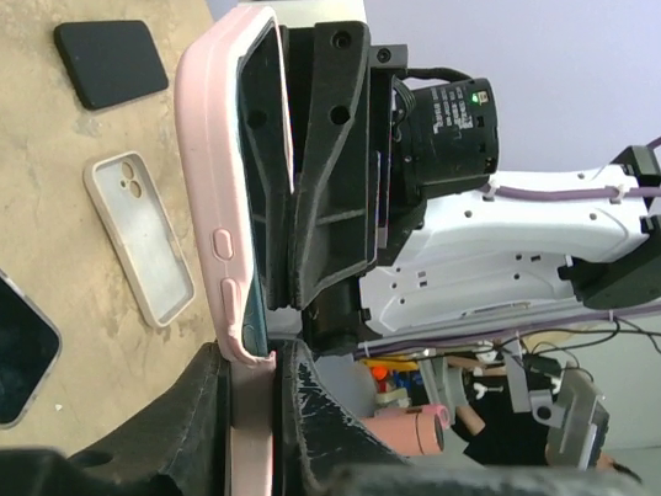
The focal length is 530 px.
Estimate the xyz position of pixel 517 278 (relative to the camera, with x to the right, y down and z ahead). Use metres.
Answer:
(0.168, 0.028, 0.492)

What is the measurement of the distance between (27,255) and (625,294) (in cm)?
45.8

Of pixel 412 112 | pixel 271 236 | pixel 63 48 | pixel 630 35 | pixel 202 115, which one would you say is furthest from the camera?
pixel 630 35

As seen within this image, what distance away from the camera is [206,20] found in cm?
68.9

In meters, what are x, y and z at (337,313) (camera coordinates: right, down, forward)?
(0.007, 0.069, 0.559)

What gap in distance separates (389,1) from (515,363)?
24.72 inches

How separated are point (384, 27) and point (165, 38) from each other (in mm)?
296

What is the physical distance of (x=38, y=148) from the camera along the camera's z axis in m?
0.372

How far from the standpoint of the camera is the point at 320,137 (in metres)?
0.198

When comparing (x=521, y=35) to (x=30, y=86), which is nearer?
(x=30, y=86)

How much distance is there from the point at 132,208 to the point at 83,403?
174 millimetres

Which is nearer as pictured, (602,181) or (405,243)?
(405,243)

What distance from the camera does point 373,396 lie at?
3.413 ft

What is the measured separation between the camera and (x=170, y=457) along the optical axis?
2.75 inches

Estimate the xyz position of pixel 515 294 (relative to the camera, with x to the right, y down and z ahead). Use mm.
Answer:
(168, 43, 498)

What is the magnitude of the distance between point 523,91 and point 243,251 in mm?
713

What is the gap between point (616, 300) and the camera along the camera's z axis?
1.496 ft

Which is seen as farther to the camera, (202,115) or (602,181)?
(602,181)

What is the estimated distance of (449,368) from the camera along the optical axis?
159.3cm

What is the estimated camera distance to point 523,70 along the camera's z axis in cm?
72.0

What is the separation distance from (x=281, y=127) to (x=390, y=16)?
61.3 cm

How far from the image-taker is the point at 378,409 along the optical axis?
3.401 ft

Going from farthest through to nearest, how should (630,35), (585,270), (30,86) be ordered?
(630,35)
(585,270)
(30,86)
